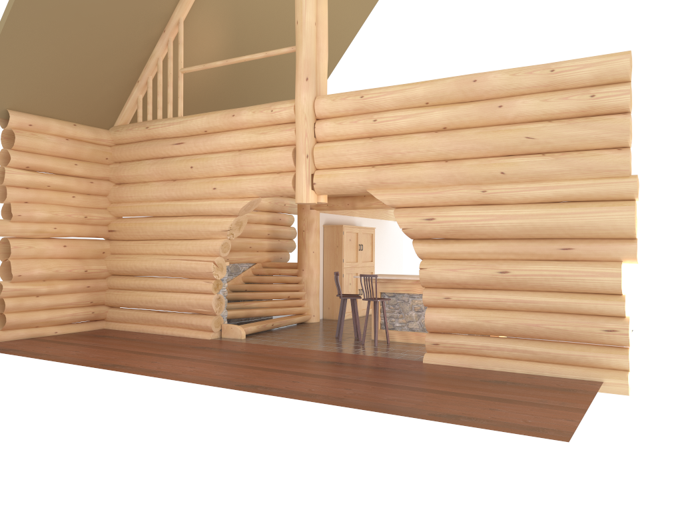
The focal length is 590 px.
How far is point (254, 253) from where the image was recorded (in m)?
14.7

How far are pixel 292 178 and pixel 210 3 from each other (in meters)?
4.93

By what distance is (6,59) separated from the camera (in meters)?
10.5

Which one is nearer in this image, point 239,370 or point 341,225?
point 239,370

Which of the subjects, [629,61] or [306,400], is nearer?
[306,400]

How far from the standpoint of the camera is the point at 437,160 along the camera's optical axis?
942 centimetres

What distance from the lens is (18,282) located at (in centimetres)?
1141

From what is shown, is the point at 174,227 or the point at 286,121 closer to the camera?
the point at 286,121

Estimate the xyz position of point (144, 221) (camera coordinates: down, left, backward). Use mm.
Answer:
(-732, 4202, -12610)

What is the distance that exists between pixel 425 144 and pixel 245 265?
22.0ft

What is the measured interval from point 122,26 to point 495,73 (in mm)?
7403

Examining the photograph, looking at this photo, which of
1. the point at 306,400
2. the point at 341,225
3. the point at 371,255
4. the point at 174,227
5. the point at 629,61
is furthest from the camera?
the point at 371,255

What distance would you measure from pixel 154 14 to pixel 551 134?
8.27m

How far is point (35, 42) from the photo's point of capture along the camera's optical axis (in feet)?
35.0

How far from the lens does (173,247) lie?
12.2 metres

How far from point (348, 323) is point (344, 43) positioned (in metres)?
8.09

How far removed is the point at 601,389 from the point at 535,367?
2.94 ft

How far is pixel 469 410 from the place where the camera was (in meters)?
6.54

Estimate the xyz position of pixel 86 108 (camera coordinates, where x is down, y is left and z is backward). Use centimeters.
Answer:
(-308, 532, -1234)

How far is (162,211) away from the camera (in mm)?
12328

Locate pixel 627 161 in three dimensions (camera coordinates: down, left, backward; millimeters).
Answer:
(-1275, -3842, -7933)

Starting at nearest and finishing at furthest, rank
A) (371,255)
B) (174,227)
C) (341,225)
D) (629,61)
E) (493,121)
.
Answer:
(629,61)
(493,121)
(174,227)
(341,225)
(371,255)

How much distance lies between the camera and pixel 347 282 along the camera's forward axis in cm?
1518
